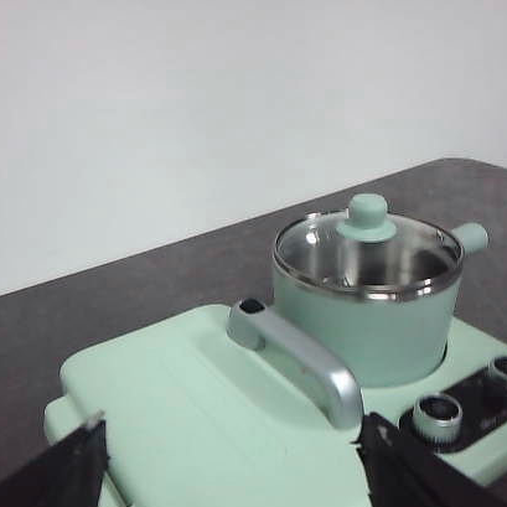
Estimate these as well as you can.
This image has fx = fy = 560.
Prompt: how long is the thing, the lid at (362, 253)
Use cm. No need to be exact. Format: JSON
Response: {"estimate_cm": 15}

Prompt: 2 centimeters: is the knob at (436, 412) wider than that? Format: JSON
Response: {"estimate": true}

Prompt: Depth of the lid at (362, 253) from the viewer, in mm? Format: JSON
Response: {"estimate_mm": 481}

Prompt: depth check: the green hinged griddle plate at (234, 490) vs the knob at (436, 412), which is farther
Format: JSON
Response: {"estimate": "knob"}

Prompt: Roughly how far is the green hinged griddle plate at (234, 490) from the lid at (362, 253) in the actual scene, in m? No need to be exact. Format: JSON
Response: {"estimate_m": 0.24}

